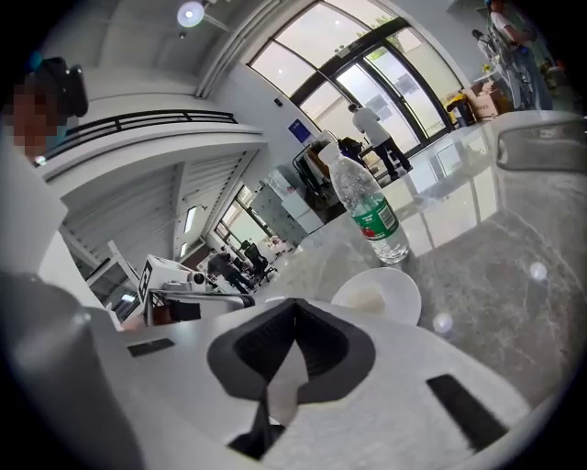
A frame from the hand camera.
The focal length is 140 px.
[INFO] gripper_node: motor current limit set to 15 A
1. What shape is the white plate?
The white plate is round.
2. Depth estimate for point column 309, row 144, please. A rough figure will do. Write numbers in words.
Nine feet
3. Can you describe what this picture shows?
A wide-angle, tilted view from a gripper shows a clear plastic bottle with a green label and a white plate on a shiny grey surface, with people and large glass doors in the background of a bright room.
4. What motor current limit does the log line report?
15 A
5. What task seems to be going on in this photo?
Tabletop handling with a gripper
